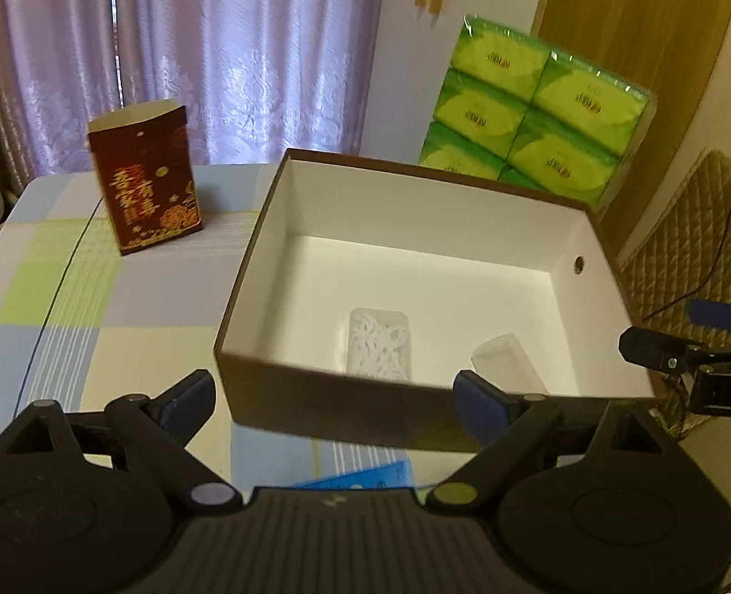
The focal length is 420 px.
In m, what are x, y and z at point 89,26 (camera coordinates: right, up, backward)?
(-0.834, 0.826, -0.856)

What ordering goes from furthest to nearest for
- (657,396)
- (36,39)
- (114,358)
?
(36,39), (114,358), (657,396)

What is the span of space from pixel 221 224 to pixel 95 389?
9.86 inches

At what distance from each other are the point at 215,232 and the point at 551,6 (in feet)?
1.840

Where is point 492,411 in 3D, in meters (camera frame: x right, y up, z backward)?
(0.036, -0.033, -0.112)

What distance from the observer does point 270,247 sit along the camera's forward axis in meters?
0.387

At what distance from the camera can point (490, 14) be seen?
1.866ft

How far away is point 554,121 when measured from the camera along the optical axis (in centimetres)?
43.0

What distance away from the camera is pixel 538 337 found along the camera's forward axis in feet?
1.437

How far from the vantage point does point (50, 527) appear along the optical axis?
4.1 centimetres

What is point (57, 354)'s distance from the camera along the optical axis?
32.7 centimetres

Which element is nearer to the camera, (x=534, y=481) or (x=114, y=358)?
(x=534, y=481)

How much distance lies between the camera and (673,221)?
69.6cm

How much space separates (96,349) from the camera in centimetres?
34.2

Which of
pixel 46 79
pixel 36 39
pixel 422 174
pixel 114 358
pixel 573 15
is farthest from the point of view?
pixel 46 79

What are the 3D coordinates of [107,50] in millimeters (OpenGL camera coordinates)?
(-789, 759, -928)

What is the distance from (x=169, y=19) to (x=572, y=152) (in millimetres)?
1216

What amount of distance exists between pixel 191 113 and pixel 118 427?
144.0cm

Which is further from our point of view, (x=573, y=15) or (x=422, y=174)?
(x=573, y=15)

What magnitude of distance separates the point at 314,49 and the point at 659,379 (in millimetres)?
1293

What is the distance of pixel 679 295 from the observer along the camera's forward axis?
2.282ft

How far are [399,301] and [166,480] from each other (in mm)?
388

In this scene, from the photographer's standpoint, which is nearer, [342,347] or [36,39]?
[342,347]
